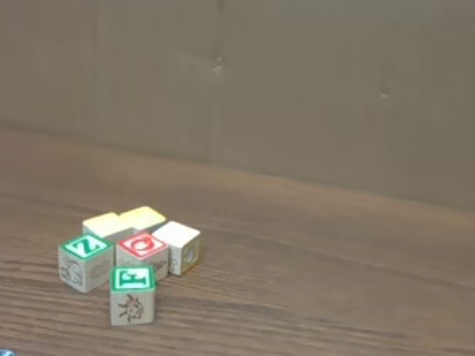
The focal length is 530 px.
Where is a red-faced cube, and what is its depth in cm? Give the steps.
Position in the image: (142, 250)
Endpoints: (119, 245), (168, 261)
Size in the image = √((168 − 119)² + (261 − 245)²) = 52 px
Physical size ≈ 4.0 cm
Distance = focal length × physical size / size in the image = 530 × 4.0 / 52 = 40.8 cm
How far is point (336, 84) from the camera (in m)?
0.594
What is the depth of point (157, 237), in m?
0.429
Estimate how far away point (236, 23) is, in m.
0.588
